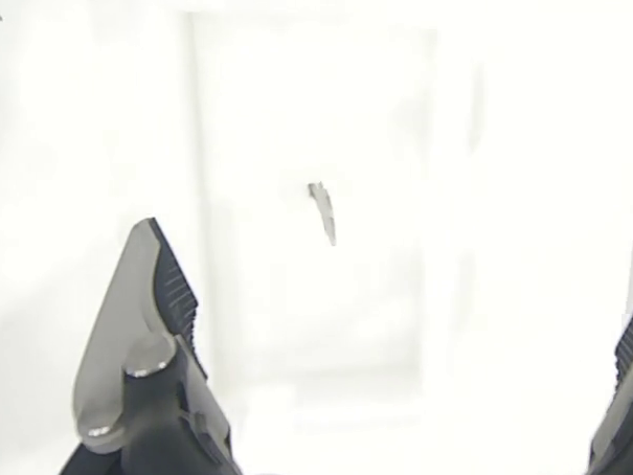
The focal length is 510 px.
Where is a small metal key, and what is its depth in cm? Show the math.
Location: (322, 208)
Opposite edges: (313, 182), (336, 236)
Size in pixels = √((336 - 313)² + (236 - 182)²) = 59 px
True size ≈ 3.4 cm
Distance from the camera = focal length × true size / size in pixels = 510 × 3.4 / 59 = 29.4 cm
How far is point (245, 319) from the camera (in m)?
0.296
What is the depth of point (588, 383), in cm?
35.1
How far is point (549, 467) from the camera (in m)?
0.370
